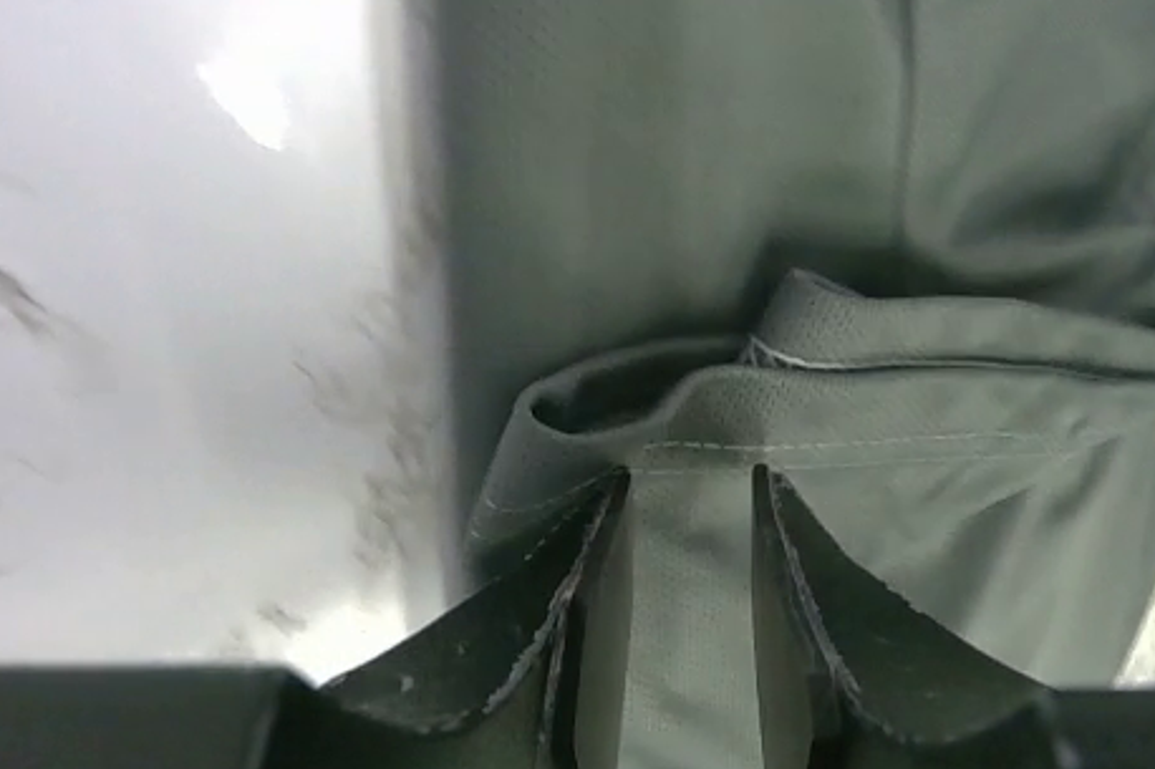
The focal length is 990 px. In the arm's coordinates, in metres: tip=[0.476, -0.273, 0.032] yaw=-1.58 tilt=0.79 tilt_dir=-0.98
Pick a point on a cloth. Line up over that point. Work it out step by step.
Cloth: pixel (861, 79)
Going straight down, the gripper lands at: (666, 482)
Offset right in the picture ~ 0.037 m
Offset up in the picture ~ 0.056 m
Picture right, in the arm's axes = (cos(yaw), sin(yaw)) = (cos(-1.58), sin(-1.58)) = (-0.009, -1.000)
Picture up, in the arm's axes = (-sin(yaw), cos(yaw)) = (1.000, -0.009)
Move = offset right * picture right + offset up * picture up = 0.037 * (-0.009, -1.000) + 0.056 * (1.000, -0.009) = (0.056, -0.038) m
Target = tip + move = (0.476, -0.273) + (0.056, -0.038) = (0.532, -0.311) m
Length of the move = sqrt(0.056**2 + (-0.038)**2) = 0.068 m
Lined up before the move (within 0.02 m)? 0.068 >= 0.02, so no
